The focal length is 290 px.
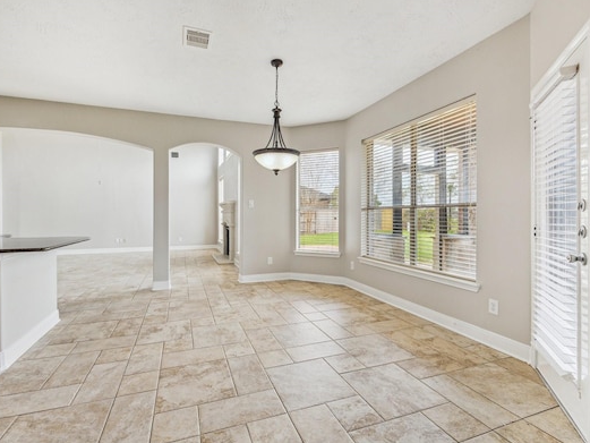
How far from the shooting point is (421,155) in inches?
136

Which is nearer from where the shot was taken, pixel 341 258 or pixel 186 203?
pixel 341 258

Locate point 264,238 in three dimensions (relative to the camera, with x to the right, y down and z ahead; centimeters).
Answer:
(-55, 29, 500)

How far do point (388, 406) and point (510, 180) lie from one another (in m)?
2.01

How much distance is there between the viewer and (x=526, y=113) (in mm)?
2429

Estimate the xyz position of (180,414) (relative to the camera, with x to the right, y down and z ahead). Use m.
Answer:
(-0.67, 1.12, 1.68)

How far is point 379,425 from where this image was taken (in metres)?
1.67

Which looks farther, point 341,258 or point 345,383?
point 341,258

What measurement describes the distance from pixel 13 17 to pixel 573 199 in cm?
412

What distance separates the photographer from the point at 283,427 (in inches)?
63.5

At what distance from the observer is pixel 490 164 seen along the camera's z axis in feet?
8.82

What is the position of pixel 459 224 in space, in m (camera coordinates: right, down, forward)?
(1.62, 0.03, 3.05)

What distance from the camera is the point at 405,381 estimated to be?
6.93 feet

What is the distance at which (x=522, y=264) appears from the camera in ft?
8.07

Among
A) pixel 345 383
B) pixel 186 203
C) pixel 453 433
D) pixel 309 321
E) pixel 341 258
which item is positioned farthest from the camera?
pixel 186 203

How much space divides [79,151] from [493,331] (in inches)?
406

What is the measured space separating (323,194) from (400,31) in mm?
2794

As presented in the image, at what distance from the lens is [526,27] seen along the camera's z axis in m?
2.41

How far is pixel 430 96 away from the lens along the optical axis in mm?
3247

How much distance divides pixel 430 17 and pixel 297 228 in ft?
11.3

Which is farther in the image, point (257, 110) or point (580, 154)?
point (257, 110)

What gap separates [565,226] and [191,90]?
373 cm

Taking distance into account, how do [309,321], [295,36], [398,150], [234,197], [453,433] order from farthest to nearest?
[234,197], [398,150], [309,321], [295,36], [453,433]
